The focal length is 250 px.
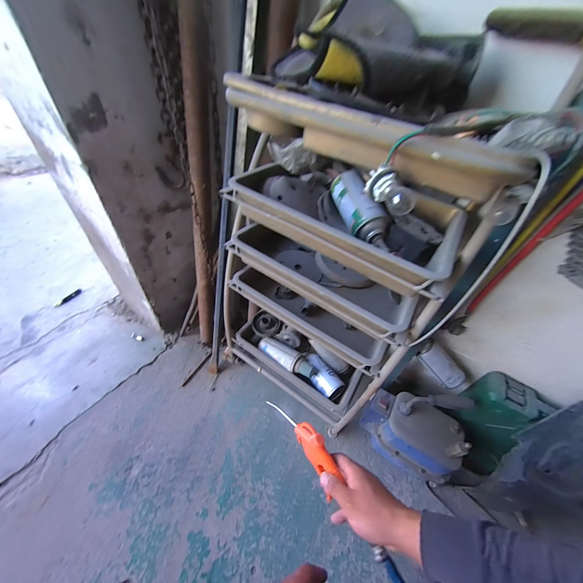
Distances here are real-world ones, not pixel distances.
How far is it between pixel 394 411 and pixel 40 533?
2.783 ft

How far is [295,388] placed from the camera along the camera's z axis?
68.6 cm

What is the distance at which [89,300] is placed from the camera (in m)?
0.997

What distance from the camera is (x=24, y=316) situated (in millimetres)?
927

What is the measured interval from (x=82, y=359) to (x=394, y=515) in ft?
3.195

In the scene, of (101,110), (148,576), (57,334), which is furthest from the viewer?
(57,334)

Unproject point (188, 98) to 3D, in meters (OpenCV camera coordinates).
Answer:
(-0.206, -0.386, 0.491)

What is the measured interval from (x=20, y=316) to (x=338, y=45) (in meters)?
1.336

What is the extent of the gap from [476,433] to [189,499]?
755 millimetres

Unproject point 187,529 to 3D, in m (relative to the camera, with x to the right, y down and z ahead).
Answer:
(-0.242, 0.553, 0.569)

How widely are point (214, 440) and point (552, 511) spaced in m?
0.901

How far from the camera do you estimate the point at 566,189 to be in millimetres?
370

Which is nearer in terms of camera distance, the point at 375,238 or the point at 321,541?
the point at 375,238

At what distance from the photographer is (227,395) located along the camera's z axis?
2.584 feet

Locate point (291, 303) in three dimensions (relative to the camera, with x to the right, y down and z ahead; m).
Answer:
(-0.001, 0.029, 0.613)

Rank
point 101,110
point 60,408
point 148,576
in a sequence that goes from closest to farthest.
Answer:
point 101,110
point 148,576
point 60,408

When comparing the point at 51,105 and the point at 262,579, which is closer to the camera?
the point at 51,105

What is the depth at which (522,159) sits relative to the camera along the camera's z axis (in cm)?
21.2

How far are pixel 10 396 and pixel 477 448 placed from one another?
133.3 centimetres

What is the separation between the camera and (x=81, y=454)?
63.9cm

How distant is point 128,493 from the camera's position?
0.601 metres

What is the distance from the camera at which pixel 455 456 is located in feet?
1.833
